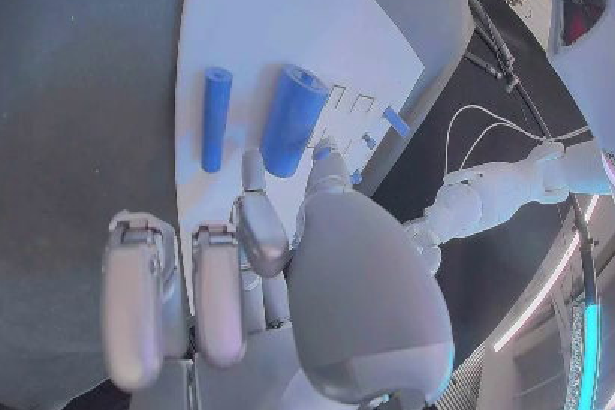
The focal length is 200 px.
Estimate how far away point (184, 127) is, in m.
0.100
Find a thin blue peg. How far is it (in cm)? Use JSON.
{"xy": [216, 117], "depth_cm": 9.5}
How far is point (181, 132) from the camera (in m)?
0.101
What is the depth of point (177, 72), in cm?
7.9
